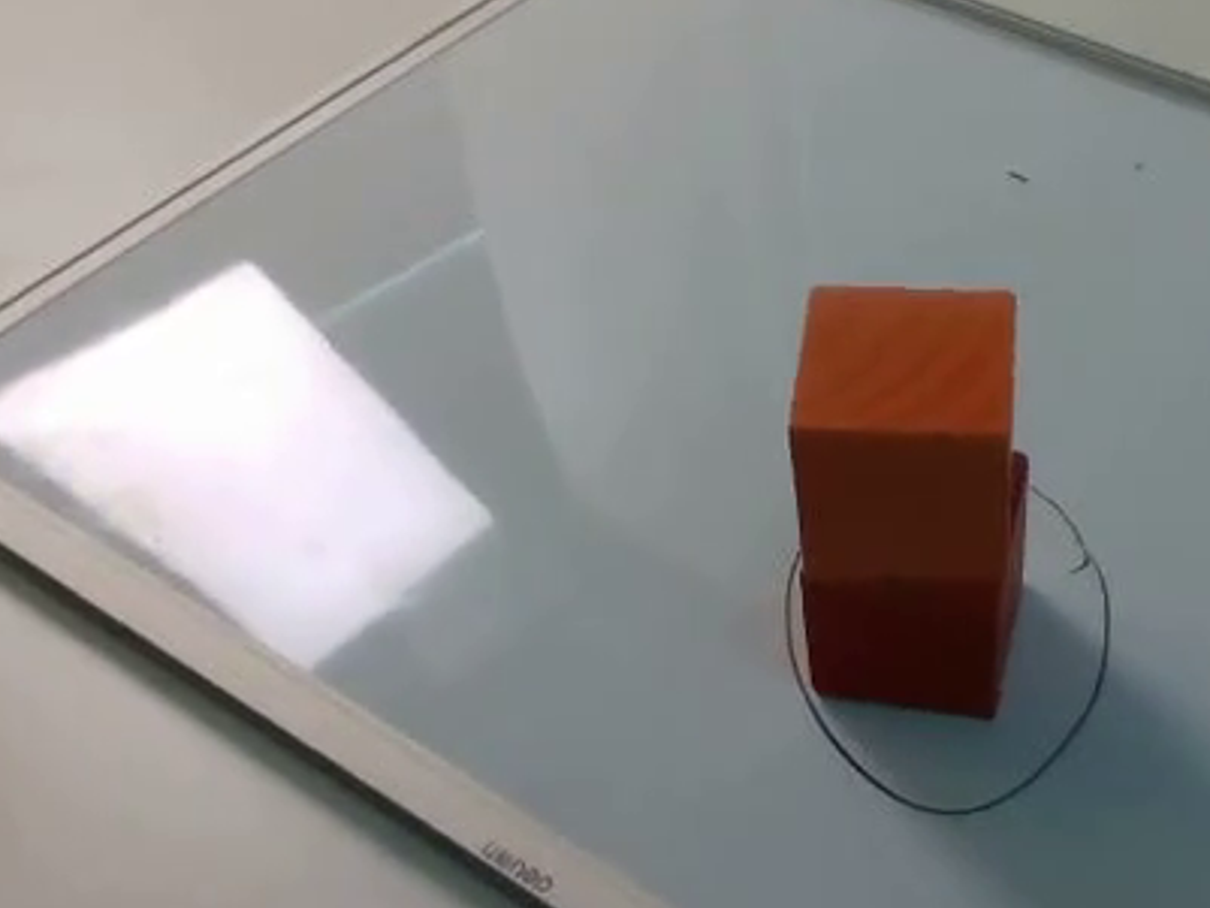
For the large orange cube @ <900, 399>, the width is 1.9 in.
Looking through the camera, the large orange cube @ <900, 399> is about 16.3 in away.
